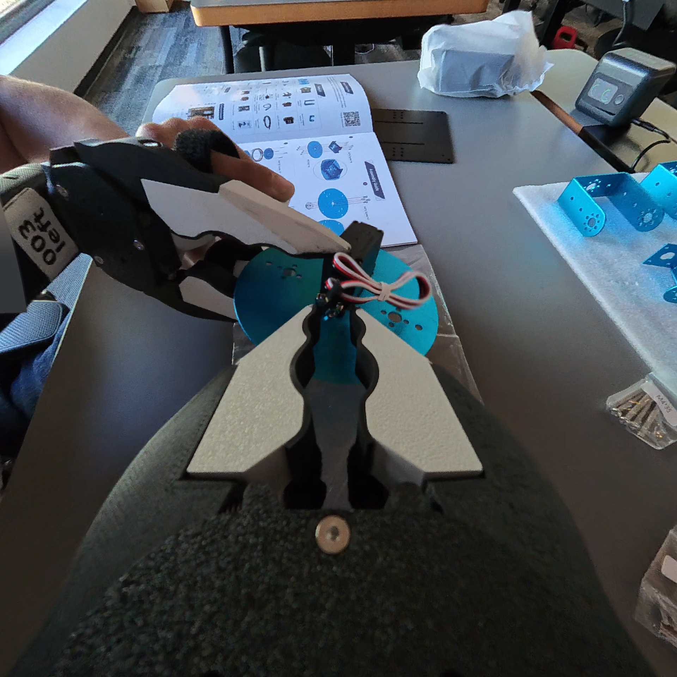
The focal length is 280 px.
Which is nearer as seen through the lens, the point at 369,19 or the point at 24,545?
the point at 24,545

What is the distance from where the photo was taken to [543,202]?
30.0cm

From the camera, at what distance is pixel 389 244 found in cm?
27.6

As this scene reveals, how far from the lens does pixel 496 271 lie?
0.848ft

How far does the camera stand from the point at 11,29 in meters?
1.878

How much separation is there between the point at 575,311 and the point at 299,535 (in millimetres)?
281

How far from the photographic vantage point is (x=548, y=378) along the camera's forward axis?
0.677 ft

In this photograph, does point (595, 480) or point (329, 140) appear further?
point (329, 140)

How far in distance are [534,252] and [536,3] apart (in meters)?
4.890

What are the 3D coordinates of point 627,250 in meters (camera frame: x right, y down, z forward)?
(0.269, -0.082, 0.264)

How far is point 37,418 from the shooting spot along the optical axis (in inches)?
7.64

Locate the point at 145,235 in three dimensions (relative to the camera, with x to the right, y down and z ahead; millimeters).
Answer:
(-104, -55, 152)

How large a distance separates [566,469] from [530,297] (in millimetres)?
137

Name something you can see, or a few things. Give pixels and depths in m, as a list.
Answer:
- servo [363, 238]: 0.155 m
- disc [278, 293]: 0.162 m
- open instruction booklet [293, 121]: 0.374 m
- grey table [494, 293]: 0.246 m
- black plate [414, 135]: 0.376 m
- screen [604, 91]: 0.373 m

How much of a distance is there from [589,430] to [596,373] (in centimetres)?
4.6

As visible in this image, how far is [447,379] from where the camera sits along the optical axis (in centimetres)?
8.9

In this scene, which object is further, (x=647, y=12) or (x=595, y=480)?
(x=647, y=12)

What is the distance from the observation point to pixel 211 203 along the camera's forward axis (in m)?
0.130
